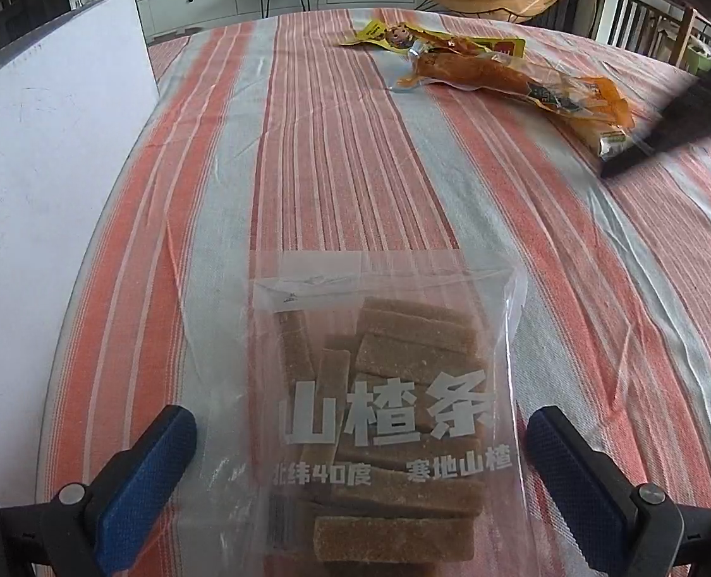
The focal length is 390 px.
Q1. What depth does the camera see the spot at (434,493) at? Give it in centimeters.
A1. About 8.0 cm from the camera.

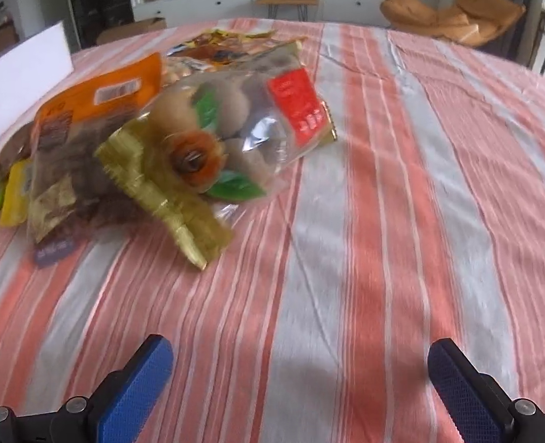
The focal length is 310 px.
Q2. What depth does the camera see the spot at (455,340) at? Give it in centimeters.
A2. About 10.2 cm from the camera.

